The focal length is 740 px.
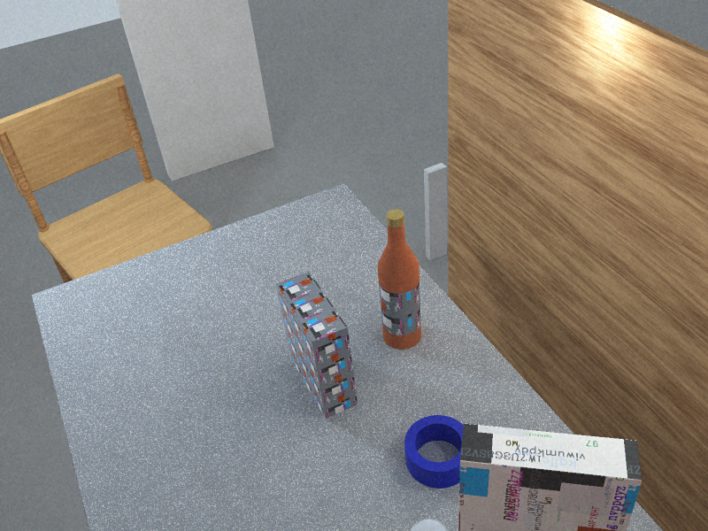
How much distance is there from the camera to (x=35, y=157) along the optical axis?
2248 millimetres

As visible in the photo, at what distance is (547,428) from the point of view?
126.9 centimetres

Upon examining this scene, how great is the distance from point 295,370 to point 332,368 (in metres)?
0.18

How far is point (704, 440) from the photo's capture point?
57.26 inches

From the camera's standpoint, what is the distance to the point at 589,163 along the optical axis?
4.816 ft

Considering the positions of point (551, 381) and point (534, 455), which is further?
point (551, 381)

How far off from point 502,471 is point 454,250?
1.34m

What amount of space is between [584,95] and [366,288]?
58.1 centimetres

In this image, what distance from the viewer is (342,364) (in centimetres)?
125.8

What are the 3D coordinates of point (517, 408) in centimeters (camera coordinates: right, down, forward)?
(28.9, 25.3, 130.7)

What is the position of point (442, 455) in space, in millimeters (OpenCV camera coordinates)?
(150, 321, 1247)

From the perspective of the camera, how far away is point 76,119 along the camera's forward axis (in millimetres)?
2276

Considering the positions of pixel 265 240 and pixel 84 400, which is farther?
pixel 265 240

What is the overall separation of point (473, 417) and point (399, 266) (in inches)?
11.64

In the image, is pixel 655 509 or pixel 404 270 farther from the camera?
pixel 655 509

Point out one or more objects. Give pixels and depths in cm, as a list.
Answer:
- box [318, 343]: 120.1 cm
- bottle [399, 288]: 132.8 cm

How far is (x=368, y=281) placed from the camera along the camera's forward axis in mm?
1590

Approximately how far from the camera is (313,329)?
1.21 metres
